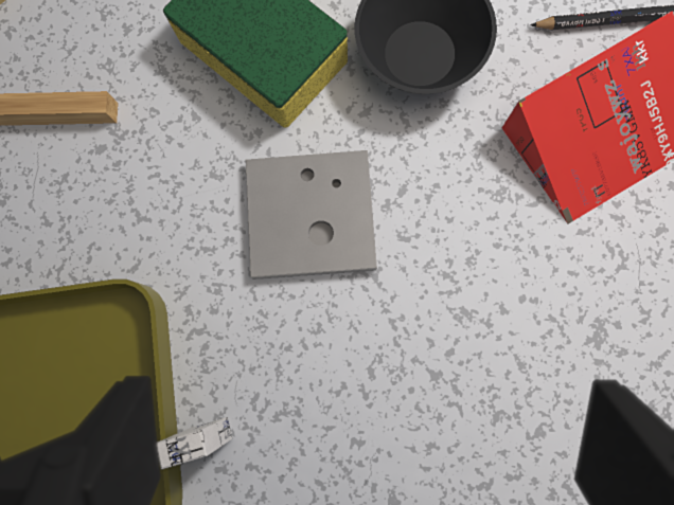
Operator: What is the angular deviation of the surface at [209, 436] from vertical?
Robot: about 0 deg
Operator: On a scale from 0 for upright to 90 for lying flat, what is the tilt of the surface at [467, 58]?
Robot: about 31 deg
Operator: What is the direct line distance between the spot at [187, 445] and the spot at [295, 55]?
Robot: about 0.22m
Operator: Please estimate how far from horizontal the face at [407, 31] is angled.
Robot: about 1 deg
